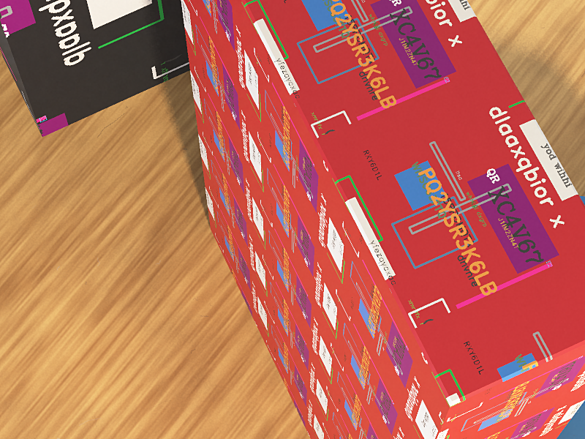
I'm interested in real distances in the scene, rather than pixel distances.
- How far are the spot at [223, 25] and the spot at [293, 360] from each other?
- 8.1 inches
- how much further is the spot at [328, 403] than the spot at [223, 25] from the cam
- 4.8 inches
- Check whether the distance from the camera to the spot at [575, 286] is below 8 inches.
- no
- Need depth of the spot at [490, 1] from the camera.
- 29.9 inches
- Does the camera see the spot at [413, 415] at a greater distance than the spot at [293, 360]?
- no
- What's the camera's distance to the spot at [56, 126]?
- 28.7 inches
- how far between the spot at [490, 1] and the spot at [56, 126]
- 8.8 inches
